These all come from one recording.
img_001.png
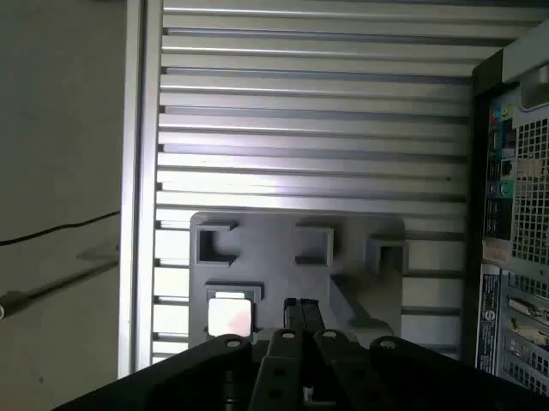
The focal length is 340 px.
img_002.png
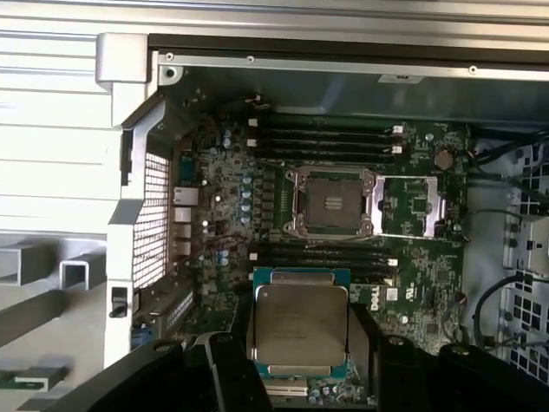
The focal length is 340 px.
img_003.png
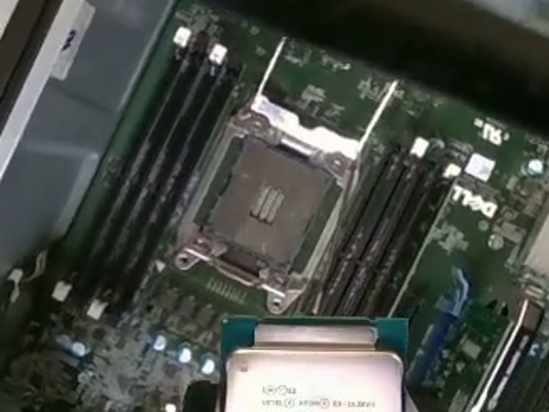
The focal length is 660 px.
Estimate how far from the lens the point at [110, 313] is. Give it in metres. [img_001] 1.184
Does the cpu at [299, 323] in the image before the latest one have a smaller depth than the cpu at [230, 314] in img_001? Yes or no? yes
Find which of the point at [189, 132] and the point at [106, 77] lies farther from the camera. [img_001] point at [106, 77]
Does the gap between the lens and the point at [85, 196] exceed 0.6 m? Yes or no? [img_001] yes
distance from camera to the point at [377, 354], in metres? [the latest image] 0.160
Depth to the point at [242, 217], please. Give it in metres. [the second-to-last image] 0.359
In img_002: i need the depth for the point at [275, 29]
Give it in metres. 0.380
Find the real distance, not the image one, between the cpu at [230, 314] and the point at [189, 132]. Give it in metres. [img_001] 0.187
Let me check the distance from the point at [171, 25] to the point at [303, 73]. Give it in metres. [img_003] 0.075
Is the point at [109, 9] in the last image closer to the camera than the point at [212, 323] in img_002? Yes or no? yes
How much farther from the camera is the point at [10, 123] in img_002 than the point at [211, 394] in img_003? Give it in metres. 0.236
